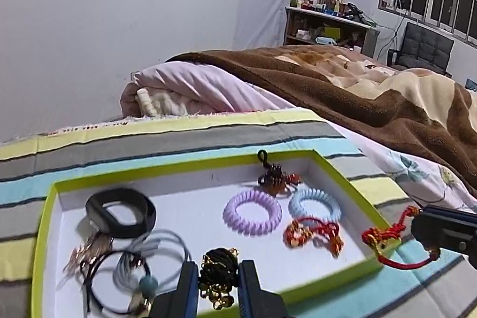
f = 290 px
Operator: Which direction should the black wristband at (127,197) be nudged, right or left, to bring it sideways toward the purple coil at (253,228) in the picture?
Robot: Right
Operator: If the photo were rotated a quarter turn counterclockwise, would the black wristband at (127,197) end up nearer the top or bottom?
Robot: Bottom
